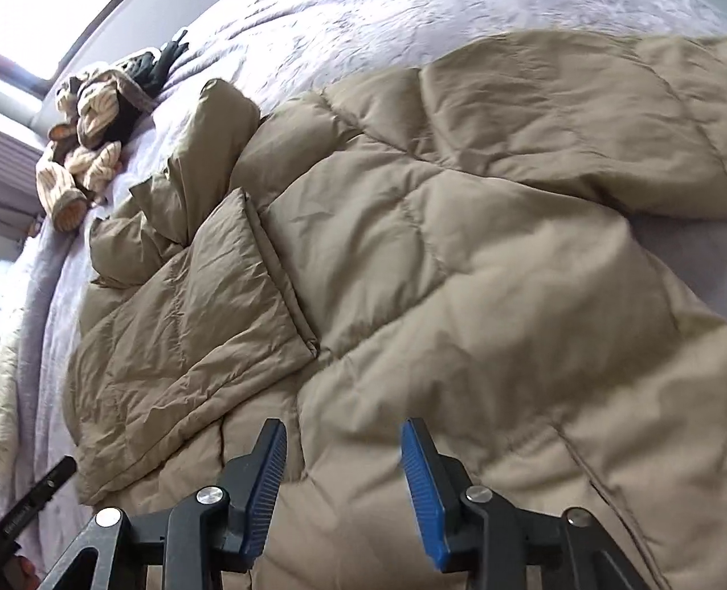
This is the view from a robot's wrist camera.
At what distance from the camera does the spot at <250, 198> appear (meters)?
0.251
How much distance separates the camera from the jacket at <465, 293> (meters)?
0.146
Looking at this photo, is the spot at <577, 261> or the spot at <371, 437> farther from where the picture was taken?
spot at <371, 437>
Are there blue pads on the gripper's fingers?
Yes, there are.
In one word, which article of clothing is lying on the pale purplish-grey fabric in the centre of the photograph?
Jacket
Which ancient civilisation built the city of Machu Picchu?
The Inca civilisation
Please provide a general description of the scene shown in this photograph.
A tan quilted jacket is spread out on a soft, pale purplish-grey fabric surface. A cluster of bunched fabric items in cream, brown and black lies at the upper left. Two dark gripper fingers with blue pads extend into view from the bottom edge.
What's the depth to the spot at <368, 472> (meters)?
0.139
